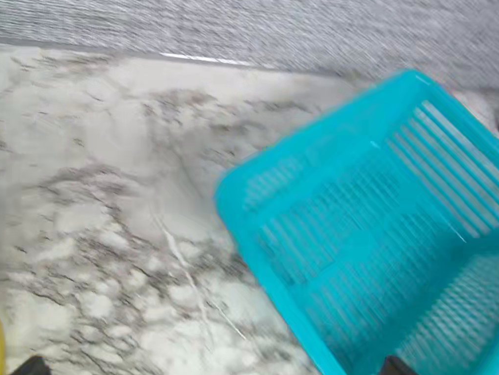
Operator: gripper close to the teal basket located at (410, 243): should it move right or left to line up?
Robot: Right.
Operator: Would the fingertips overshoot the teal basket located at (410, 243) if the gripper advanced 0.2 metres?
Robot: No.
